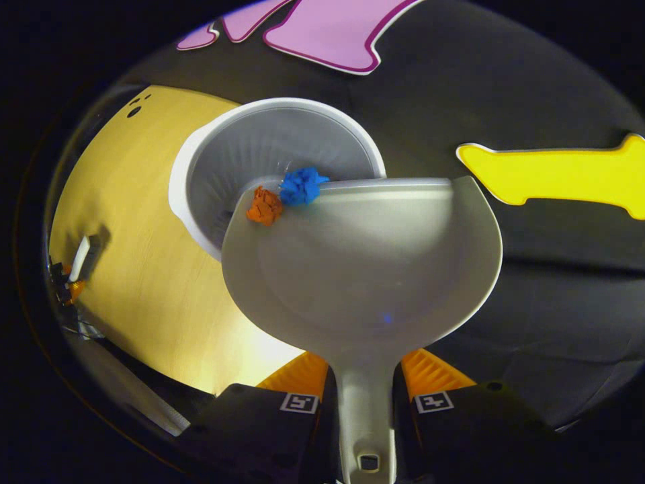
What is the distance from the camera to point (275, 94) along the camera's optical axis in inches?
11.79

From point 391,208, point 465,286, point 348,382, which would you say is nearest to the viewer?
point 348,382

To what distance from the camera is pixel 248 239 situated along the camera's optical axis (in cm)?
18.5

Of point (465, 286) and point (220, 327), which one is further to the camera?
point (220, 327)

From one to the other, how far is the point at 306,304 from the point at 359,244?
0.235 feet

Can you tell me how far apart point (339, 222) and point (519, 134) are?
23.3cm

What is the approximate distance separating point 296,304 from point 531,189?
0.34 m

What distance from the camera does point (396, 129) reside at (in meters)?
0.26

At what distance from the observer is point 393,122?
9.62 inches

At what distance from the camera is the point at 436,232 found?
0.537 ft

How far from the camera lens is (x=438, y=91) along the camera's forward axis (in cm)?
15.2

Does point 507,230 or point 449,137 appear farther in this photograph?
point 507,230

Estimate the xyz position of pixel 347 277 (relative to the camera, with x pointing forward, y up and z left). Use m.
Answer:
(0.173, -0.033, -0.020)

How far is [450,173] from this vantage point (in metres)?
0.28

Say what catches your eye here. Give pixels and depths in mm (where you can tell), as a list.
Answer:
- white bin (255, 148)
- dustpan (363, 269): 172 mm
- orange scrap (264, 206): 195 mm
- blue scrap (302, 187)

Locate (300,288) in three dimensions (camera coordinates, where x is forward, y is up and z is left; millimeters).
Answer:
(175, -43, 19)

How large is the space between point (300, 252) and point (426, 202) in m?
0.12

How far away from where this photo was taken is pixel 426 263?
0.16m
